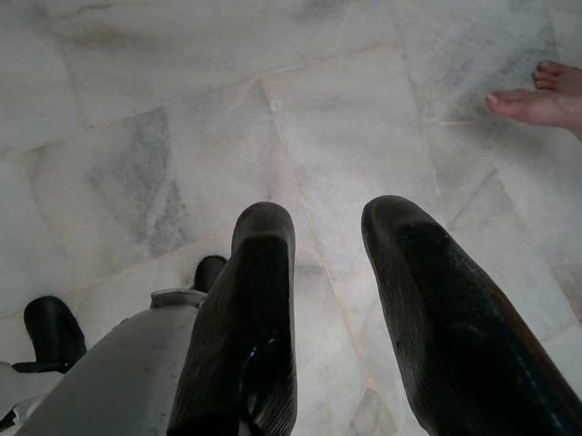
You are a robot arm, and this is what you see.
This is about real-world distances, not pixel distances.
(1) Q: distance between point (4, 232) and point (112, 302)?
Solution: 20.5 cm
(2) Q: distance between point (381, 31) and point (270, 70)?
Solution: 22.3 cm
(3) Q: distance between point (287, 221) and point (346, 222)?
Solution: 58.7 cm
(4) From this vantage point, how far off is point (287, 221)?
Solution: 9.4 cm
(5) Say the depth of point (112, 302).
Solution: 62.4 cm
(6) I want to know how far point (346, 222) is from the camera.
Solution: 67.2 cm
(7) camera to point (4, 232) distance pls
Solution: 59.7 cm
